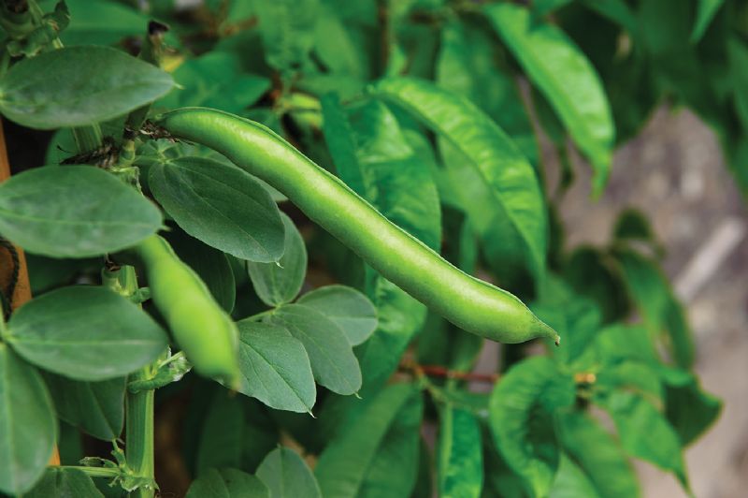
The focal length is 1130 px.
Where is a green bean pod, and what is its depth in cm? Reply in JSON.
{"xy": [362, 226], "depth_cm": 40.9}
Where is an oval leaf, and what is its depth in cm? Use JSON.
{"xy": [480, 154], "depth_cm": 55.6}
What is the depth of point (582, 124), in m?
0.645
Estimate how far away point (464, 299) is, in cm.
41.6
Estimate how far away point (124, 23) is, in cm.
61.9
